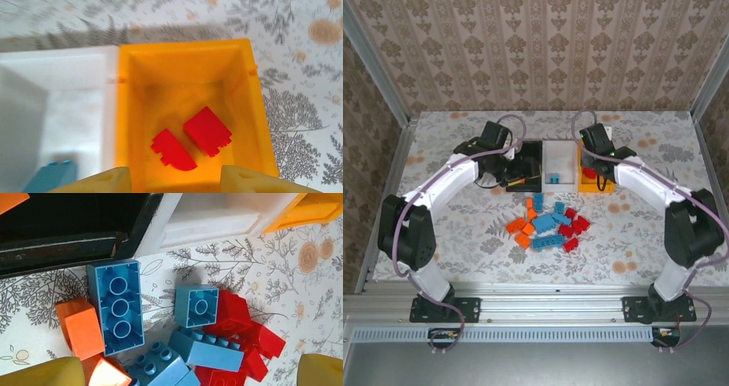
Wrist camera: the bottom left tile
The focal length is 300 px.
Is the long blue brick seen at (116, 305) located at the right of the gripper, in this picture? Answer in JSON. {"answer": false}
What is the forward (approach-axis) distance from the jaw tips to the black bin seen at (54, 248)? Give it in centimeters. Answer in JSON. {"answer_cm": 7.6}
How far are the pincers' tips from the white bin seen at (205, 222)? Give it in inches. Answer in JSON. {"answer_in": 5.3}
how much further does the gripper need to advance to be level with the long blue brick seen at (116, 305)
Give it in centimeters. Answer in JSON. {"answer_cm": 10.8}
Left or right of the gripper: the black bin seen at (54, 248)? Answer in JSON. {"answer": "left"}
